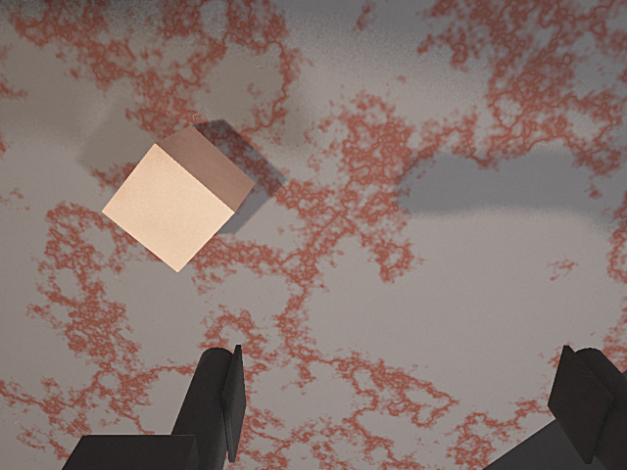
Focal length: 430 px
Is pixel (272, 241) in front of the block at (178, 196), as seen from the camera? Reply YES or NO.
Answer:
NO
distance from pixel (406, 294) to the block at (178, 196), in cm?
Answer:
13.0cm
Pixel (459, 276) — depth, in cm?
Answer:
22.5cm
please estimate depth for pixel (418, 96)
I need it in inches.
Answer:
7.5in
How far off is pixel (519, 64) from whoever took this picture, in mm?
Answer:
181mm
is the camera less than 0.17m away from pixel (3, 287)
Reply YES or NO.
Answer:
NO
